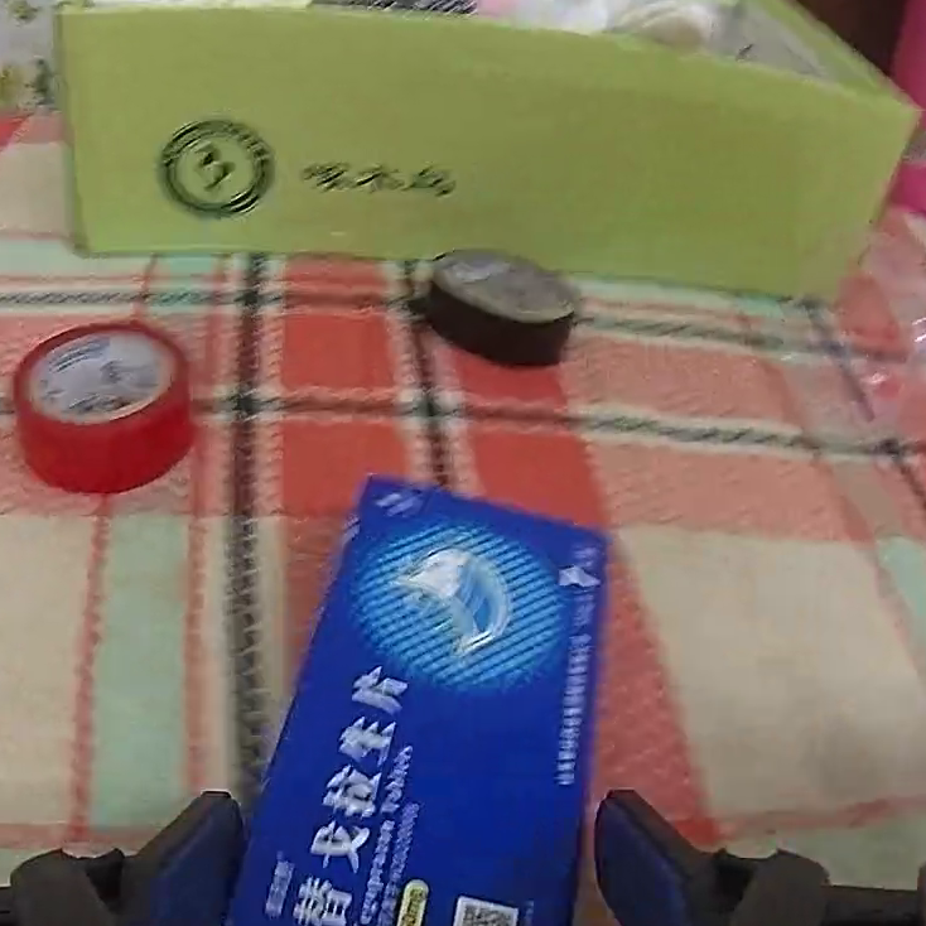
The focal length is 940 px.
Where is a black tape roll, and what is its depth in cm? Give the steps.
Pixel: (504, 303)
Edges: (427, 279), (569, 334)
Span in pixels = √((569 − 427)² + (334 − 279)²) = 152 px
Physical span ≈ 4.5 cm
Distance = focal length × physical span ÷ span in pixels = 940 × 4.5 ÷ 152 = 27.8 cm
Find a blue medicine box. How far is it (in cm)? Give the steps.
Pixel: (433, 737)
Edges: (286, 714), (591, 783)
Span in pixels = √((591 − 286)² + (783 − 714)²) = 313 px
Physical span ≈ 5.2 cm
Distance = focal length × physical span ÷ span in pixels = 940 × 5.2 ÷ 313 = 15.6 cm
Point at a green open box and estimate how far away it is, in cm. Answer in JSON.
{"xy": [469, 119], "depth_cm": 25.9}
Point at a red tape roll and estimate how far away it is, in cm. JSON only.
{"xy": [105, 409], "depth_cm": 21.1}
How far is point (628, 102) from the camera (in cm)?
25.5
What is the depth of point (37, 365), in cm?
21.9
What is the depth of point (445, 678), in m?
0.16
